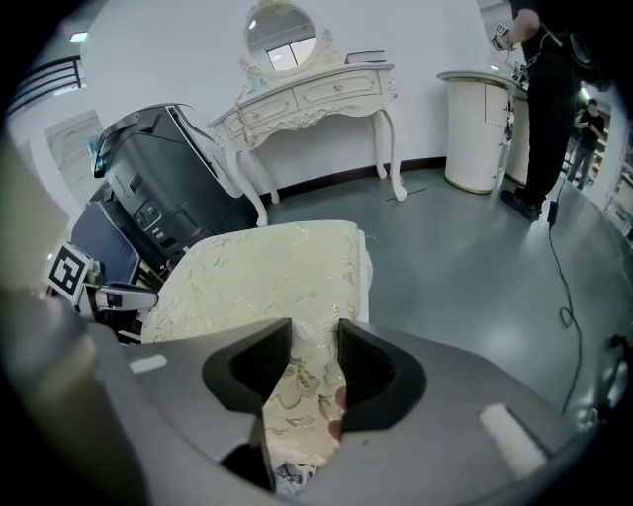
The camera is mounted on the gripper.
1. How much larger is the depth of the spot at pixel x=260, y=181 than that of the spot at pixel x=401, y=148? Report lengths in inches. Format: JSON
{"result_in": 21.7}
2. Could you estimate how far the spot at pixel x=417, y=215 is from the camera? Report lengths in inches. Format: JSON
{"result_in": 28.3}
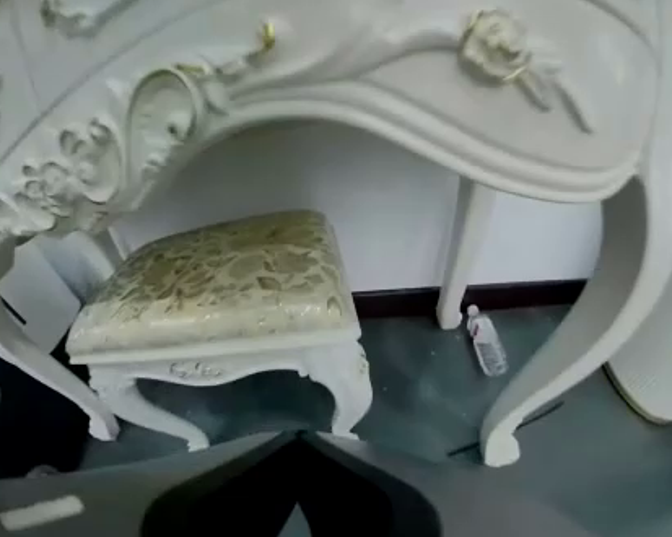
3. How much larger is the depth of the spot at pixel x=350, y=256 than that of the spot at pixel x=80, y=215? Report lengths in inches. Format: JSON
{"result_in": 20.5}
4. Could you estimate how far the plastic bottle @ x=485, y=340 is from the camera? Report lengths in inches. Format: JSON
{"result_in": 24.1}
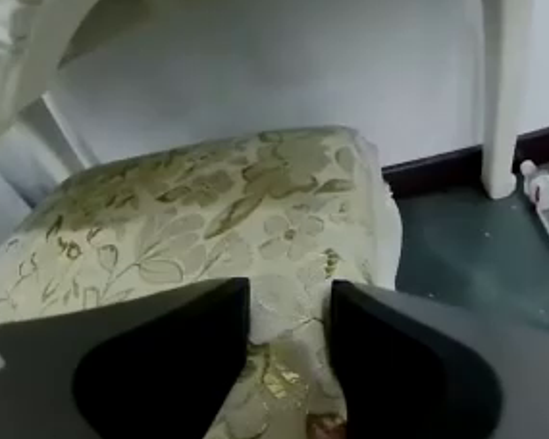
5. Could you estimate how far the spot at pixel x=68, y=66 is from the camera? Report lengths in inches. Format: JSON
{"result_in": 18.9}
